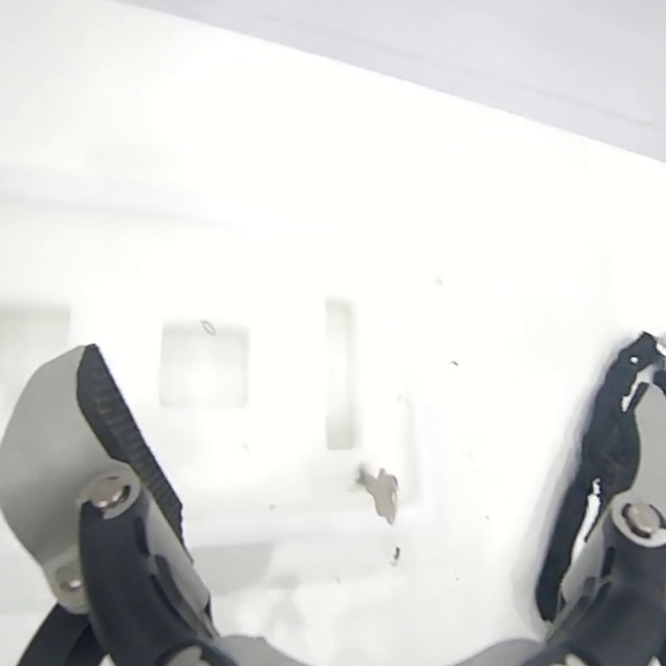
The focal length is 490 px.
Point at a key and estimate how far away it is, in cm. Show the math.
Location: (381, 493)
Edge pixels: (364, 464), (397, 510)
Apparent size = √((397 - 364)² + (510 - 464)²) = 57 px
True size ≈ 3.9 cm
Depth = focal length · true size / apparent size = 490 · 3.9 / 57 = 33.5 cm
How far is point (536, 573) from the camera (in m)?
0.362
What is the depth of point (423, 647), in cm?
31.8
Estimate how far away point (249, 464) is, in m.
0.298
